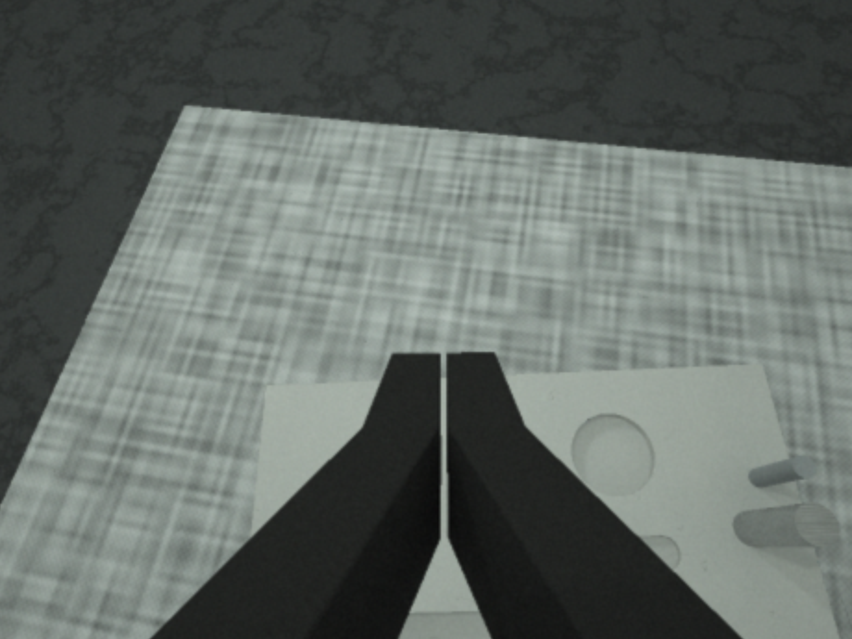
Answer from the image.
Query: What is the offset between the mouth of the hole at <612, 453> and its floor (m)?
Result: 0.005
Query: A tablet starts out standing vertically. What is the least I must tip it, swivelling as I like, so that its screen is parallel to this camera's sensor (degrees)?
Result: 66
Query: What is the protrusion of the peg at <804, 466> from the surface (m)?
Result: 0.032
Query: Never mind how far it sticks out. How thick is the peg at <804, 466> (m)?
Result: 0.008
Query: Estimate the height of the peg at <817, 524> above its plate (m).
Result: 0.042
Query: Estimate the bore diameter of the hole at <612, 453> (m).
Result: 0.033
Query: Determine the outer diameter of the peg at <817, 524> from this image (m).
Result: 0.013
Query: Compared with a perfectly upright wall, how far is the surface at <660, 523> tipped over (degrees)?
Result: 90
